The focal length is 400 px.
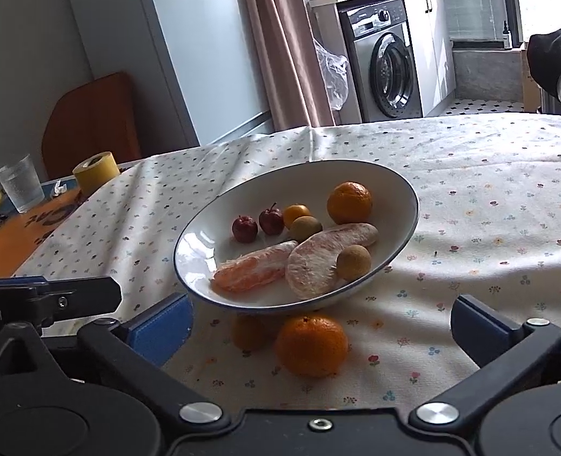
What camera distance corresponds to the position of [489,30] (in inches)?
89.58

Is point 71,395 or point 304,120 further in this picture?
point 304,120

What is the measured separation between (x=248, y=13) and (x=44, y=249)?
3.356ft

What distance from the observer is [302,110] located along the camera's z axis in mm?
1346

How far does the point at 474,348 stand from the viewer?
106mm

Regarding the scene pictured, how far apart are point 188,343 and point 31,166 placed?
643 mm

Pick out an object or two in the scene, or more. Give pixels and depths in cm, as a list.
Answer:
- plate [403, 222]: 29.6 cm
- large orange [312, 345]: 22.4 cm
- yellow tape roll [95, 171]: 63.1 cm
- tabletop [525, 233]: 28.0 cm

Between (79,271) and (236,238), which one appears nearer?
(236,238)

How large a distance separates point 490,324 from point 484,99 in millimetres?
2855

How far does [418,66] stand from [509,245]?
210.5 cm

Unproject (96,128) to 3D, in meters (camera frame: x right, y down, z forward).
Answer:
(-0.603, -0.310, 1.185)

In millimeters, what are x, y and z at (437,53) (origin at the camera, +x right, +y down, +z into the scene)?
(987, -1108, 2256)

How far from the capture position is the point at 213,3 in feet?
3.57

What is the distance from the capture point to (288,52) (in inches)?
49.02

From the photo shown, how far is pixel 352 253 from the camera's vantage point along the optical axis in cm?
28.4

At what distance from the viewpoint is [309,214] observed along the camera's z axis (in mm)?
361

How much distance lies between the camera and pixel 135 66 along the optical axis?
112.8 cm

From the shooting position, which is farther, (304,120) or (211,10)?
(304,120)
